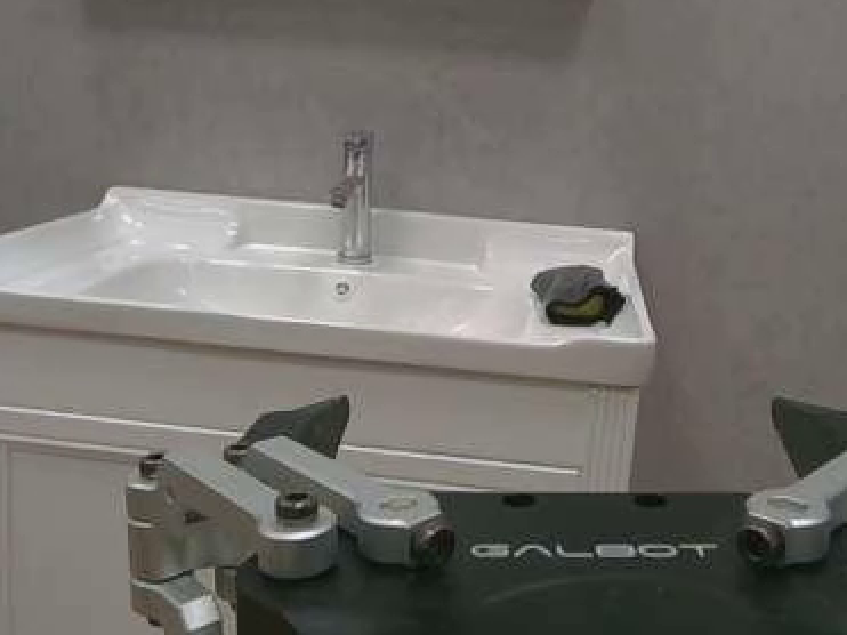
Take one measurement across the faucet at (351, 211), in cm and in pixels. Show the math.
True size ≈ 18.6 cm
Edges: (351, 133), (351, 263)
Size in the image = 263 - 133 = 130 px
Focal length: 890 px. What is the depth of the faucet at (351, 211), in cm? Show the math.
Depth = focal length * true size / size in the image = 890 * 18.6 / 130 = 127.3 cm
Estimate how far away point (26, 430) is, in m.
0.93
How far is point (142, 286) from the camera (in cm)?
114.8
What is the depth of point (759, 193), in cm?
128.7
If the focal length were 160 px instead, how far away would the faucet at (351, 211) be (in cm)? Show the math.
Depth = focal length * true size / size in the image = 160 * 18.6 / 130 = 22.9 cm
